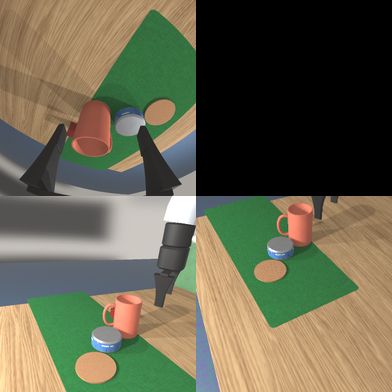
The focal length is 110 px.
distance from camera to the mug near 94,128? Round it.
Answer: The camera is 21 cm from the mug near 94,128.
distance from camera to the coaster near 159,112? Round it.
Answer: The camera is 29 cm from the coaster near 159,112.
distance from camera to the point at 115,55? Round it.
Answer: The camera is 22 cm from the point at 115,55.
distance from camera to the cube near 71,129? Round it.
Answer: The camera is 32 cm from the cube near 71,129.
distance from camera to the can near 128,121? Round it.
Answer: The camera is 27 cm from the can near 128,121.
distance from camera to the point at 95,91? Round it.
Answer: The camera is 27 cm from the point at 95,91.
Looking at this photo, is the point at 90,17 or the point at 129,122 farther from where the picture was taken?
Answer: The point at 129,122 is deeper.
